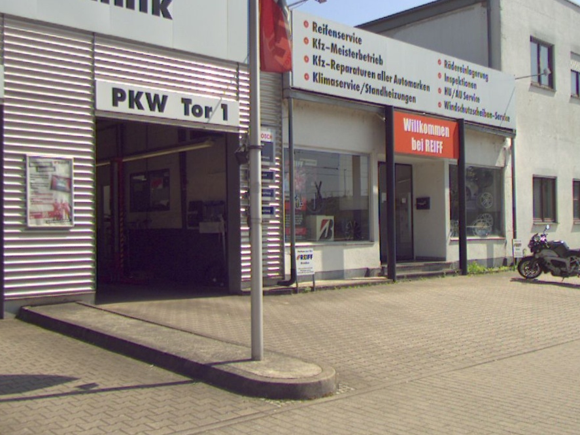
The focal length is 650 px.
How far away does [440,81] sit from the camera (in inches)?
651

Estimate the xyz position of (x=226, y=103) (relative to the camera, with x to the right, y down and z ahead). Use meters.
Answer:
(-1.19, -2.06, 12.05)

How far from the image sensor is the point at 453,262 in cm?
1706

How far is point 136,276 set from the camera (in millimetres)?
16235

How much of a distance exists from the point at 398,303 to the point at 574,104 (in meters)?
14.5

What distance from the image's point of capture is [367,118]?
49.4 feet

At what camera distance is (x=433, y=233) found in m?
17.5

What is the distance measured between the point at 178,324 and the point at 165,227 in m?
7.40

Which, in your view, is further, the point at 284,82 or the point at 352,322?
the point at 284,82

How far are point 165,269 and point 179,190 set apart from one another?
2.01 metres

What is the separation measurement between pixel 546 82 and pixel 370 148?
10.4m

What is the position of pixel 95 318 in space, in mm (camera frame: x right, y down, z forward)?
(-2615, 1297, 8571)

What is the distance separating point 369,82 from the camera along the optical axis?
47.5ft

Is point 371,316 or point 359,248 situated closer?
point 371,316

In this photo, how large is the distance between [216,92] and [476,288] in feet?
22.2

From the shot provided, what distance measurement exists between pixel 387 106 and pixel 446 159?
327 cm

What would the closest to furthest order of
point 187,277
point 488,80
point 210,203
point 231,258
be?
point 231,258, point 210,203, point 187,277, point 488,80

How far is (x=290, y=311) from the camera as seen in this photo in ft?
33.6

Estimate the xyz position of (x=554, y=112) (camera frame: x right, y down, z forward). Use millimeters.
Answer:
(8499, -3251, 21490)

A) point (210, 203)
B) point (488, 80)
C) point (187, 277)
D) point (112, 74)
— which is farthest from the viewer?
point (488, 80)

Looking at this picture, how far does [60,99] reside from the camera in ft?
32.3

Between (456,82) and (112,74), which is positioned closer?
(112,74)

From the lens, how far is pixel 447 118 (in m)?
16.7
